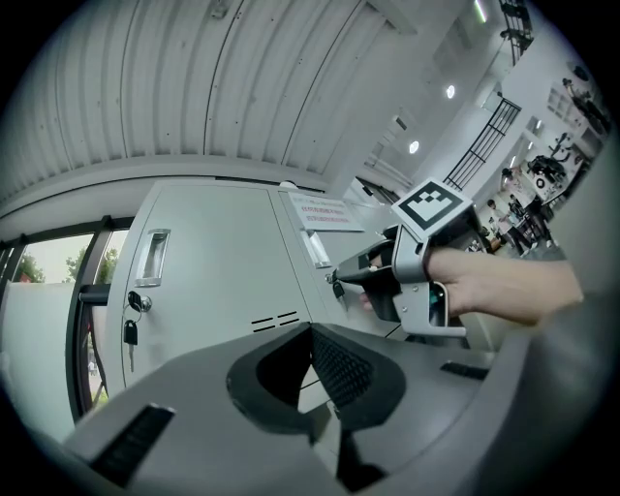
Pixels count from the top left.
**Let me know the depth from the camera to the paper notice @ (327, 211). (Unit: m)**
The paper notice @ (327, 211) has a depth from the camera of 0.423 metres.

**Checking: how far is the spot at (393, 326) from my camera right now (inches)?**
From where the picture was taken, the spot at (393, 326) is about 10.5 inches away.

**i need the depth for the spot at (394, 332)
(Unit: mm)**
From where the picture was taken, the spot at (394, 332) is about 258 millimetres away.

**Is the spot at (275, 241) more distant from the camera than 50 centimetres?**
nope

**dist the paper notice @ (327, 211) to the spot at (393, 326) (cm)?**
The estimated distance from the spot at (393, 326) to the paper notice @ (327, 211) is 34.4 centimetres.

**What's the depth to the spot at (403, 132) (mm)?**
The camera is separated from the spot at (403, 132) by 3342 millimetres.

